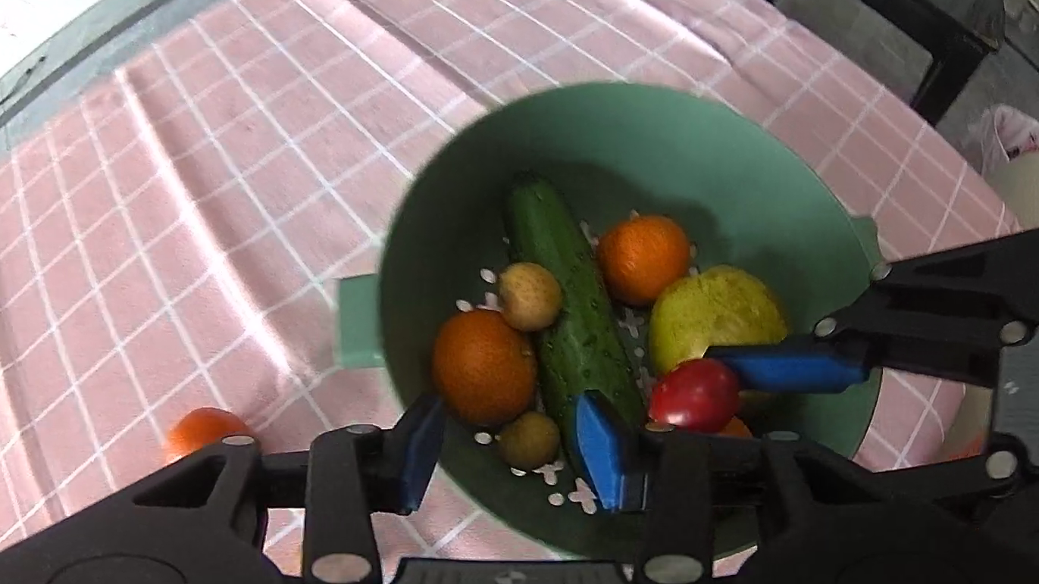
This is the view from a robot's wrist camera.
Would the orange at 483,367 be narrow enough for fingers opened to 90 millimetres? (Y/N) Y
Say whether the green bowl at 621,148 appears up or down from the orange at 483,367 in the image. up
